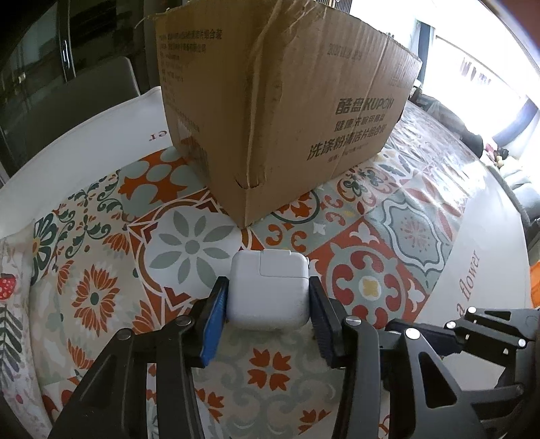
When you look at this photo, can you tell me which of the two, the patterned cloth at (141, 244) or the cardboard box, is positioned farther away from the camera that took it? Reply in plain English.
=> The patterned cloth is further away.
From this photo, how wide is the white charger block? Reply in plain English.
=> My estimate is 4.2 cm.
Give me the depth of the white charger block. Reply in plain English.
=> I'd say 10.6 cm.
